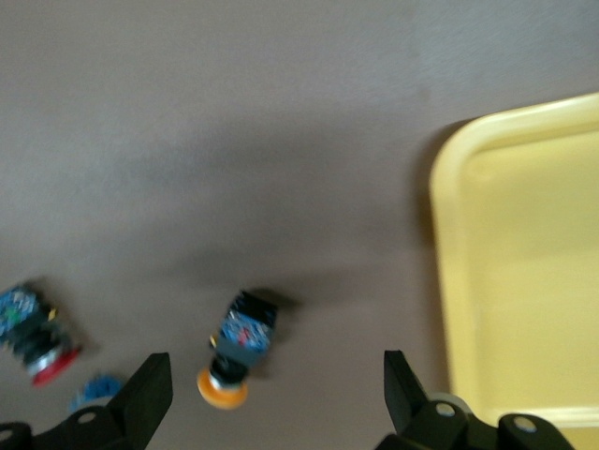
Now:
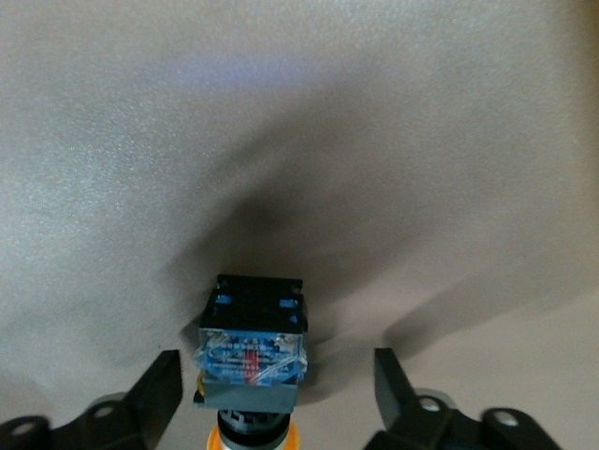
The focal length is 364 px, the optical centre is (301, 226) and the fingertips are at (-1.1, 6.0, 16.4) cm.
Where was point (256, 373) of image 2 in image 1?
[244, 340]
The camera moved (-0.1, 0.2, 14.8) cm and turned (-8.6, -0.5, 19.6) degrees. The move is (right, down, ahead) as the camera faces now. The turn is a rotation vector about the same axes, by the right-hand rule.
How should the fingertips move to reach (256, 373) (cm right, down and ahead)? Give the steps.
Match in image 1: (244, 340)
Lens distortion: small
Without the rotation = (244, 340) rotated by (8.6, 0.5, -19.6) degrees = (280, 295)
Disparity in y = 295 - 373 = -78 px
Pixels from centre = 295 - 226 = 69 px
Depth = (focal length * move down - pixels from centre * move ahead) / disparity = (364 * 0.2 - 69 * 14.8) / (-78) = (72.8 - 1021.2) / (-78) = -948.4 / (-78) = 12.2 cm
Right of the camera = (x - centre x) * depth / focal length = (256 - 301) * 12.2 / 364 = -1.5 cm
Down from the camera = (y - centre y) * depth / focal length = (373 - 226) * 12.2 / 364 = 4.9 cm
From the fingertips = (right, down, depth) - fingertips = (-1.5, 4.9, 12.2) - (-1.1, 6.0, 16.4) = (-0.4, -1.1, -4.2) cm
Between the fingers? maybe
